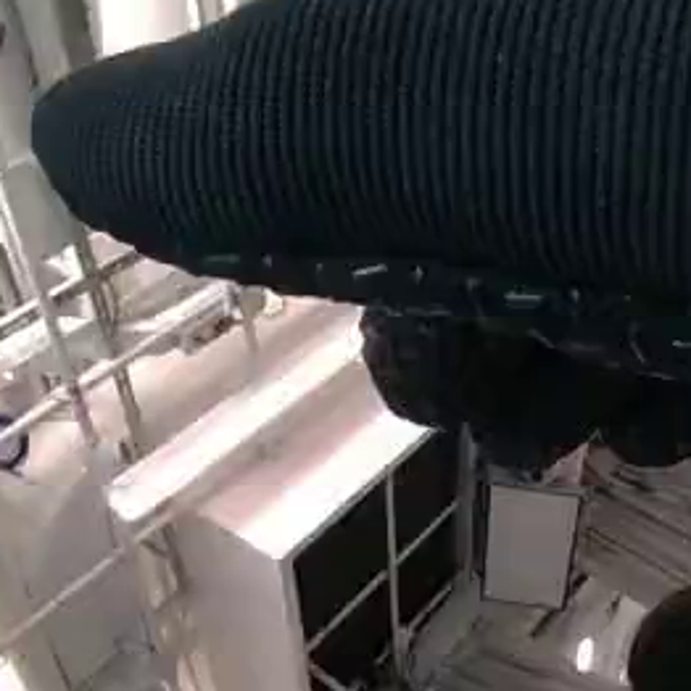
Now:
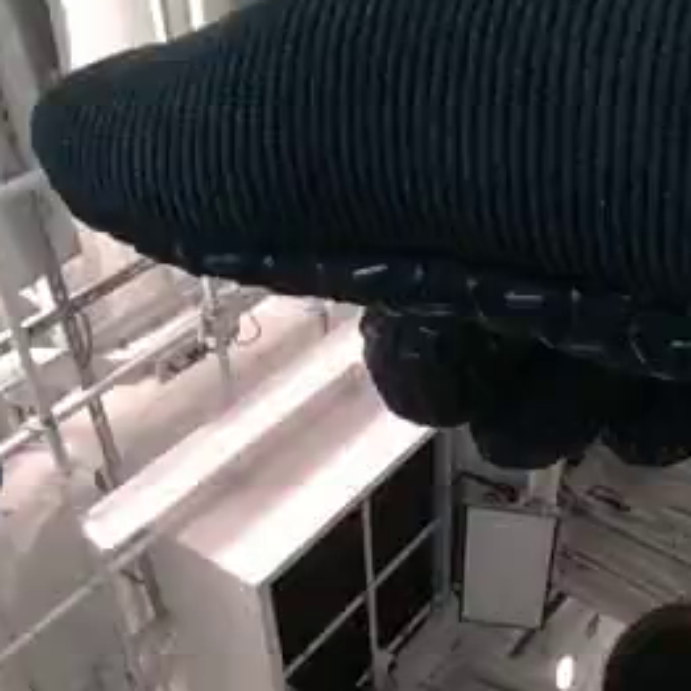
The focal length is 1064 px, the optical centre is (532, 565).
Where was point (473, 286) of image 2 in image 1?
on the gripper
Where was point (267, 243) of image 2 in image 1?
on the gripper
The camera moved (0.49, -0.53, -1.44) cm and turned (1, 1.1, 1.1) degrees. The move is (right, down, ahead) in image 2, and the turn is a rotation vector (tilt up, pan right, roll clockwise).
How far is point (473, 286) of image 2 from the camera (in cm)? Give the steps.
Same point in image 1: it moves with the camera, so can't triangulate
Depth: about 8.7 cm
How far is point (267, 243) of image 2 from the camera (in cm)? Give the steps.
Same point in image 1: it moves with the camera, so can't triangulate
Depth: about 8.9 cm
